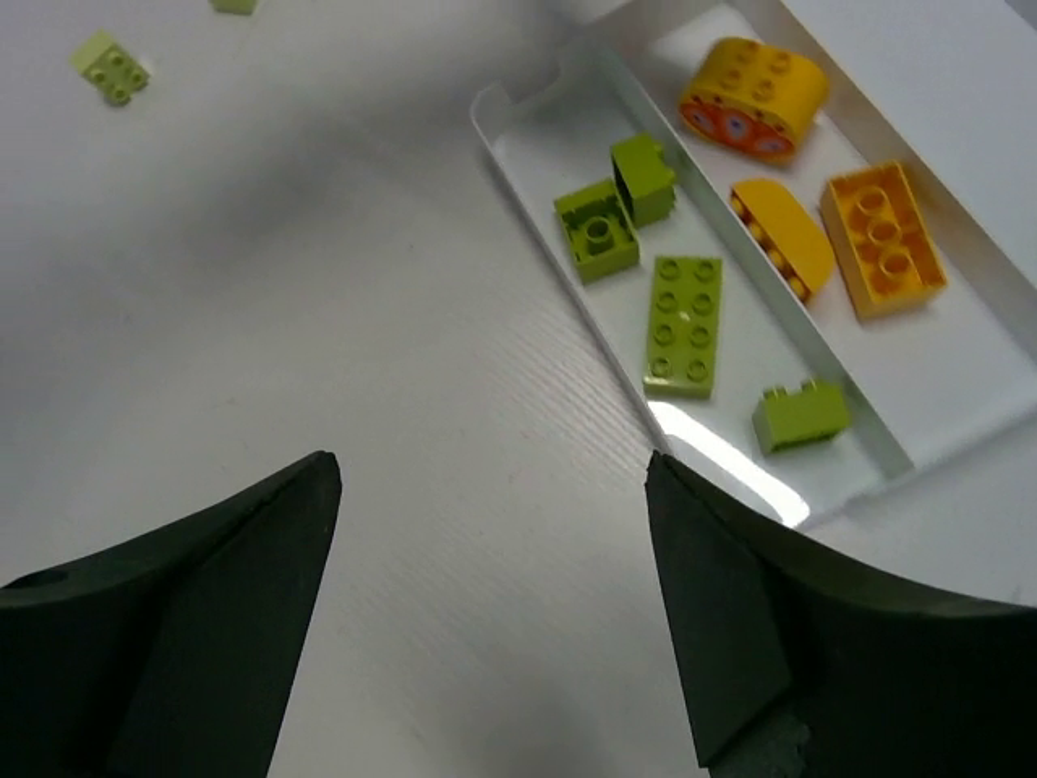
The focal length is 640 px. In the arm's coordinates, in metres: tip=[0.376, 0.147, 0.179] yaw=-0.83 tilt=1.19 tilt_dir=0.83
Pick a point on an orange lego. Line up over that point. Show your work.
Orange lego: pixel (887, 258)
Where the gripper would land: (577, 529)
Error right in the picture ≈ 0.144 m
Error up in the picture ≈ 0.114 m
Picture right, in the arm's axes = (cos(yaw), sin(yaw)) = (cos(-0.83), sin(-0.83)) = (0.675, -0.738)
Picture up, in the arm's axes = (-sin(yaw), cos(yaw)) = (0.738, 0.675)
Move = error right · picture right + error up · picture up = 0.144 · (0.675, -0.738) + 0.114 · (0.738, 0.675) = (0.181, -0.029) m
Goal = tip + move = (0.376, 0.147) + (0.181, -0.029) = (0.557, 0.118) m
Length of the move = √(0.181² + (-0.029)²) = 0.183 m
Lined up already (within 0.02 m)? 0.183 ≥ 0.02, so no
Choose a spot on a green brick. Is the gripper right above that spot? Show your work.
Green brick: pixel (689, 282)
Where the gripper would land: (577, 529)
Error right in the picture ≈ 0.057 m
Error up in the picture ≈ 0.110 m
Picture right, in the arm's axes = (cos(yaw), sin(yaw)) = (cos(-0.83), sin(-0.83)) = (0.675, -0.738)
Picture up, in the arm's axes = (-sin(yaw), cos(yaw)) = (0.738, 0.675)
Move = error right · picture right + error up · picture up = 0.057 · (0.675, -0.738) + 0.110 · (0.738, 0.675) = (0.120, 0.032) m
Goal = tip + move = (0.376, 0.147) + (0.120, 0.032) = (0.496, 0.179) m
Length of the move = √(0.120² + 0.032²) = 0.124 m
Lined up (within 0.02 m)? 0.124 ≥ 0.02, so no
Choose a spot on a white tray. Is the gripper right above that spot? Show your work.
White tray: pixel (942, 376)
Where the gripper would land: (577, 529)
Error right in the picture ≈ 0.164 m
Error up in the picture ≈ 0.064 m
Picture right, in the arm's axes = (cos(yaw), sin(yaw)) = (cos(-0.83), sin(-0.83)) = (0.675, -0.738)
Picture up, in the arm's axes = (-sin(yaw), cos(yaw)) = (0.738, 0.675)
Move = error right · picture right + error up · picture up = 0.164 · (0.675, -0.738) + 0.064 · (0.738, 0.675) = (0.158, -0.078) m
Goal = tip + move = (0.376, 0.147) + (0.158, -0.078) = (0.534, 0.069) m
Length of the move = √(0.158² + (-0.078)²) = 0.176 m
Lined up (within 0.02 m)? 0.176 ≥ 0.02, so no
